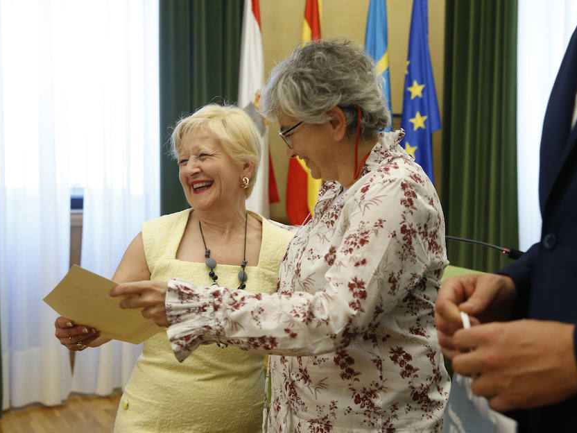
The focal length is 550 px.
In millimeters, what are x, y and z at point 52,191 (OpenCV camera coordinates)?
(-1598, -167, 3724)

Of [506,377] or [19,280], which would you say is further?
[19,280]

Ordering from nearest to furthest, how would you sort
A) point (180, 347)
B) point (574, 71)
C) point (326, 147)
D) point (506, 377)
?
point (506, 377) < point (574, 71) < point (180, 347) < point (326, 147)

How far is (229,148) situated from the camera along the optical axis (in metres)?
1.83

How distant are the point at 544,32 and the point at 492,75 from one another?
16.6 inches

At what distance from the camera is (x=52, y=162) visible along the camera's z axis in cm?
369

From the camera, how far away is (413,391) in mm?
1203

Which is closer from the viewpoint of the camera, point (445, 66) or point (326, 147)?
point (326, 147)

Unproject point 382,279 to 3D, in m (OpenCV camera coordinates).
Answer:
(0.17, 0.12, 1.03)

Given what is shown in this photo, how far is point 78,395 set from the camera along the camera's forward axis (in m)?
3.91

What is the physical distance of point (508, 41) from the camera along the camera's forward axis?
374cm

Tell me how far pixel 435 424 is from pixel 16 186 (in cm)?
328

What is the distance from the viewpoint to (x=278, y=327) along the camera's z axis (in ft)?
3.29

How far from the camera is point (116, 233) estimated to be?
3.96 meters

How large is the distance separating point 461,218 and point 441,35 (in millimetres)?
1605

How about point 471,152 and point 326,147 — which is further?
point 471,152

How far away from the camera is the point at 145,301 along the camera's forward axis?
1095mm

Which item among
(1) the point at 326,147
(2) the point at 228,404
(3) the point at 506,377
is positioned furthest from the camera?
(2) the point at 228,404

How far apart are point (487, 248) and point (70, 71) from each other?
3.11 meters

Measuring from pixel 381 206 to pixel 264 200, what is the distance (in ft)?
10.3

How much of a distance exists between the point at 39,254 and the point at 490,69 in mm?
3387

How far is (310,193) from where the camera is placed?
413 centimetres

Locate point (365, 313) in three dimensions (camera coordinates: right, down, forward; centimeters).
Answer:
(14, 18, 101)
